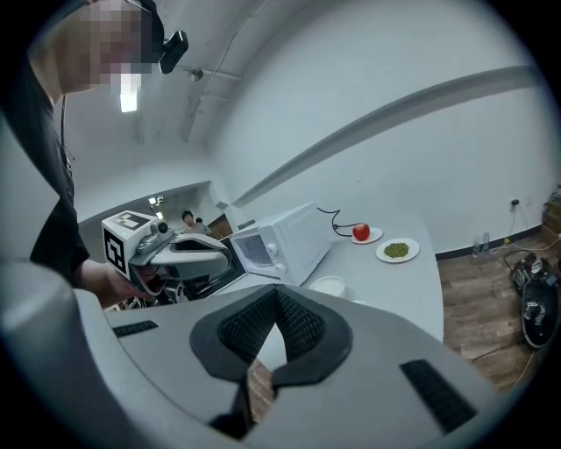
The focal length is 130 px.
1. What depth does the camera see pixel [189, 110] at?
The camera is separated from pixel [189, 110] by 1.73 m.
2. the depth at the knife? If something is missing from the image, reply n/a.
n/a
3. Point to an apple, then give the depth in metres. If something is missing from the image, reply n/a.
[359, 231], 0.55 m
